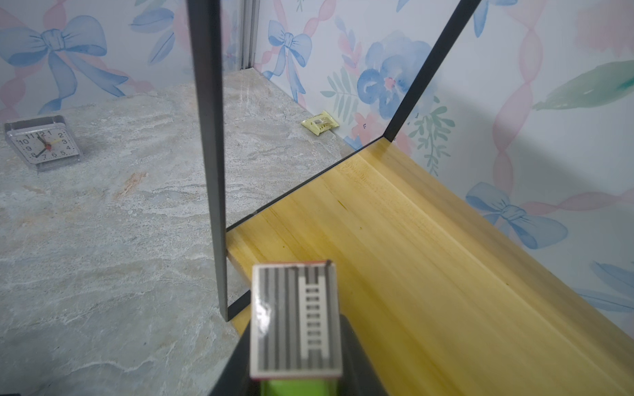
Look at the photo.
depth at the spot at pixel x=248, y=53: 0.618 metres
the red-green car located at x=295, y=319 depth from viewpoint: 0.066 metres
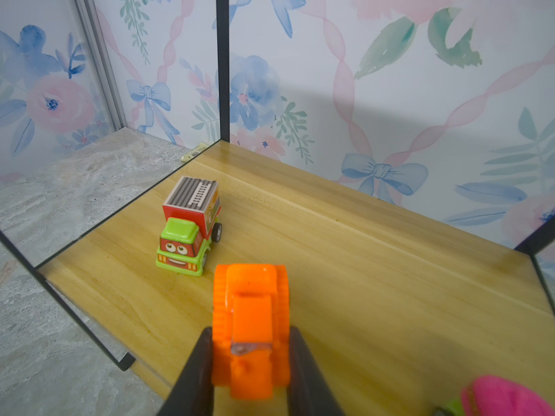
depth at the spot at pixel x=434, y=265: 0.183 metres
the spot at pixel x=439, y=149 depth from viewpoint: 0.423 metres
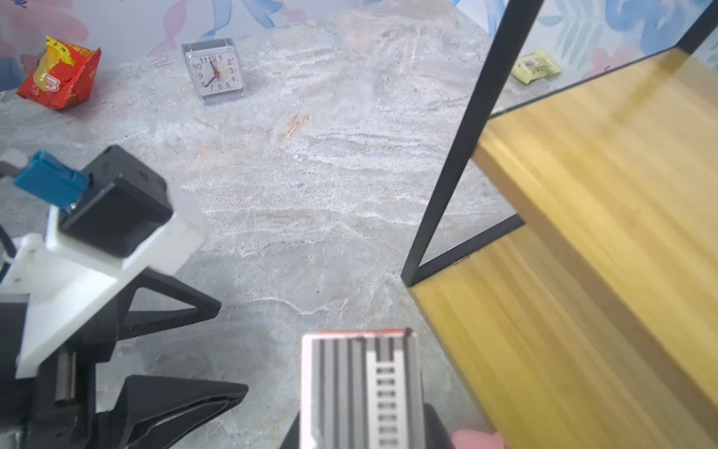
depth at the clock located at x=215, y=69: 0.393 metres
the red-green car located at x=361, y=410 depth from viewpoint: 0.064 metres
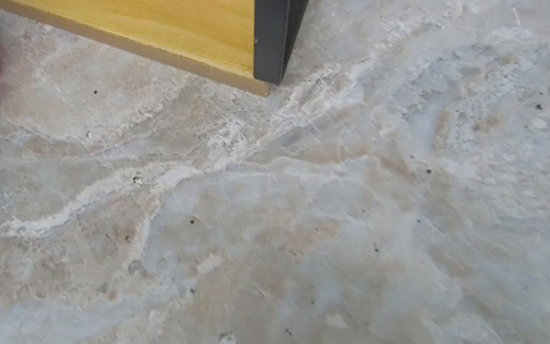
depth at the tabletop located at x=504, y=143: 0.225 metres
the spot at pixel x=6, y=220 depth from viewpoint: 0.197 metres
